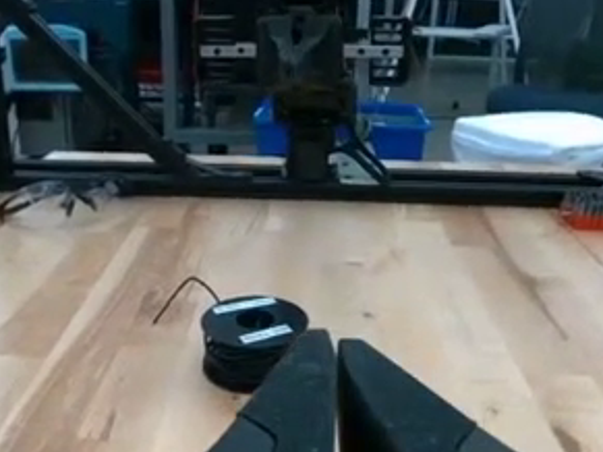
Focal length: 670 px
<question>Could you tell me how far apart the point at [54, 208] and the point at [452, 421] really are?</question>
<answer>26.7 inches</answer>
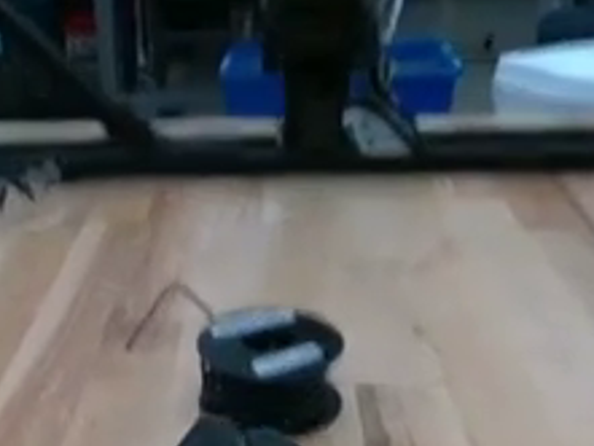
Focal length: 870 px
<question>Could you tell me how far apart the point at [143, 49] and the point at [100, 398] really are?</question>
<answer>105.1 inches</answer>
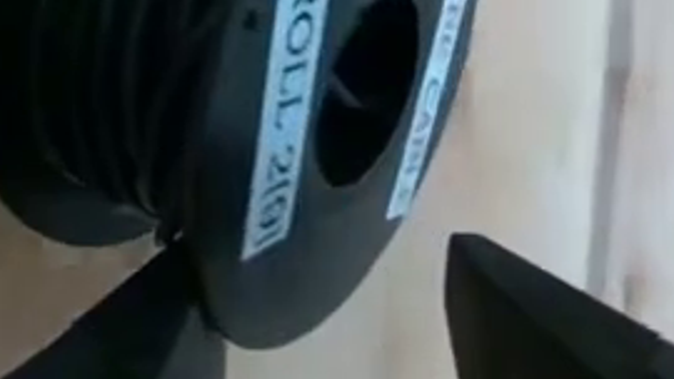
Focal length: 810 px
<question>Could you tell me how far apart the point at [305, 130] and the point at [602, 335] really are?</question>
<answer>1.4 inches</answer>
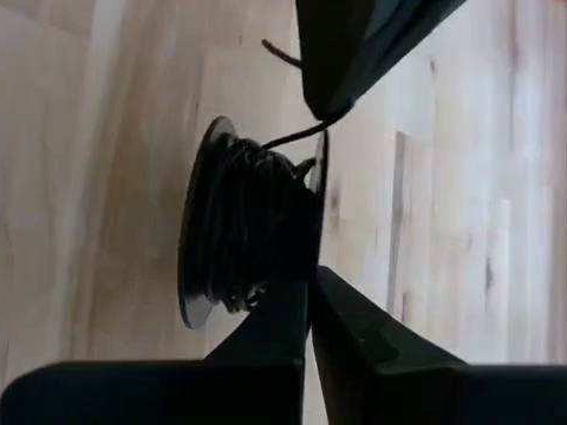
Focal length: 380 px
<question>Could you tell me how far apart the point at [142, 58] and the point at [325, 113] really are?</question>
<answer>3.2 inches</answer>
